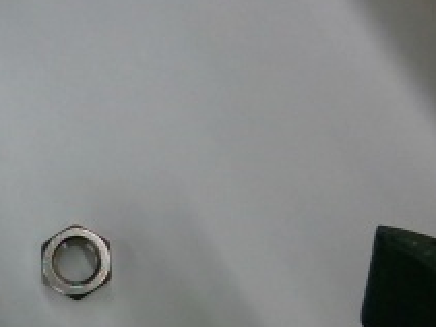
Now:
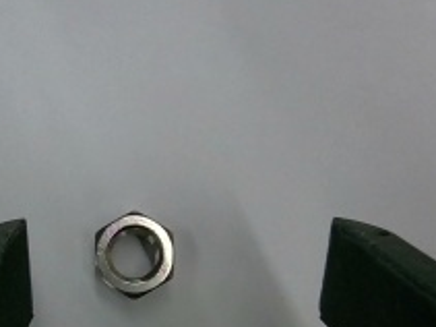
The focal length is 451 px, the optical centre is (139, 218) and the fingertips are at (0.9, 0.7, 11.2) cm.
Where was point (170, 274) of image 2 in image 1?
[108, 276]
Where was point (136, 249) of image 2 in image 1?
[78, 256]
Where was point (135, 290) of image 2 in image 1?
[77, 292]
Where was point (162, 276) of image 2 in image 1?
[100, 279]
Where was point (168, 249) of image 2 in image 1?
[105, 256]
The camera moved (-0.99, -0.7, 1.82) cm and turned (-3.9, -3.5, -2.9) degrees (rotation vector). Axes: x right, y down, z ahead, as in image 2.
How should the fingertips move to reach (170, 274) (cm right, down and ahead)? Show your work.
Match in image 1: (108, 276)
Lens distortion: small
Corrected for the turn = (108, 276) rotated by (3.9, 3.5, 2.9) degrees = (134, 244)
Parallax in x = 134 − 170 = -36 px
Pixels from centre = 134 − 139 = -5 px
Depth = (focal length × move right − pixels from centre × move ahead) ÷ parallax = (451 × (-0.99) − (-5) × 1.82) ÷ (-36) = (-446.49 − (-9.1)) ÷ (-36) = -437.39 ÷ (-36) = 12.1 cm
Right of the camera = (x − centre x) × depth ÷ focal length = (170 − 139) × 12.1 ÷ 451 = 0.8 cm
Down from the camera = (y − centre y) × depth ÷ focal length = (274 − 218) × 12.1 ÷ 451 = 1.5 cm
Offset = (right, down, depth) − fingertips = (0.8, 1.5, 12.1) − (0.9, 0.7, 11.2) = (-0.1, 0.8, 0.9) cm
Would closing now pinch that exact spot? maybe
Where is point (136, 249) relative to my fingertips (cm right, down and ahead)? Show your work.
Match in image 1: (78, 256)
Lens distortion: small
Corrected for the turn = (78, 256) rotated by (3.9, 3.5, 2.9) degrees = (105, 223)
Parallax in x = 105 − 136 = -31 px
Pixels from centre = 105 − 139 = -34 px
Depth = (focal length × move right − pixels from centre × move ahead) ÷ parallax = (451 × (-0.99) − (-34) × 1.82) ÷ (-31) = (-446.49 − (-61.88)) ÷ (-31) = -384.61 ÷ (-31) = 12.4 cm
Right of the camera = (x − centre x) × depth ÷ focal length = (136 − 139) × 12.4 ÷ 451 = -0.1 cm
Down from the camera = (y − centre y) × depth ÷ focal length = (249 − 218) × 12.4 ÷ 451 = 0.9 cm
Offset = (right, down, depth) − fingertips = (-0.1, 0.9, 12.4) − (0.9, 0.7, 11.2) = (-1.0, 0.2, 1.2) cm
Would closing now pinch that exact spot? maybe
